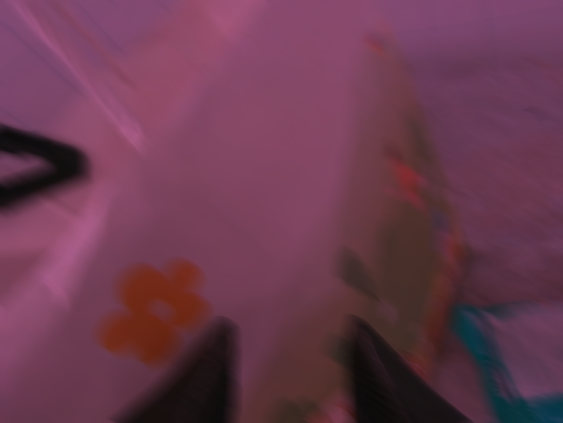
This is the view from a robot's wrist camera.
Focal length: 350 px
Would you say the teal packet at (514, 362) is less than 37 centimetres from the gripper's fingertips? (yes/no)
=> Yes.
